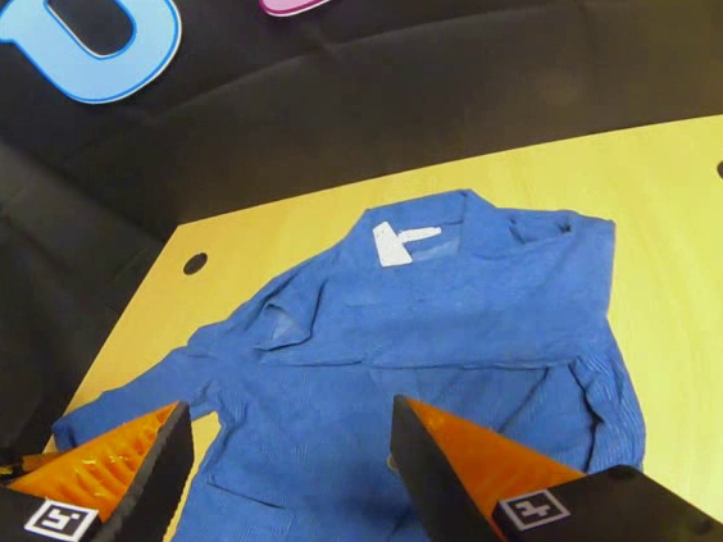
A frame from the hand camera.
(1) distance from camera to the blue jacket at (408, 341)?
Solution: 16.1 inches
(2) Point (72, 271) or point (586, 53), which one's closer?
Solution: Point (586, 53)
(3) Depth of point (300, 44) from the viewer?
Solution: 17.5 inches
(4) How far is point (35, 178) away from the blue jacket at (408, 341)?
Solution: 32.8 inches
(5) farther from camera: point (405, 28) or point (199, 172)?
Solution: Point (199, 172)
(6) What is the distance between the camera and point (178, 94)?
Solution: 20.2 inches
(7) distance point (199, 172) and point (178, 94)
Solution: 7.2 inches
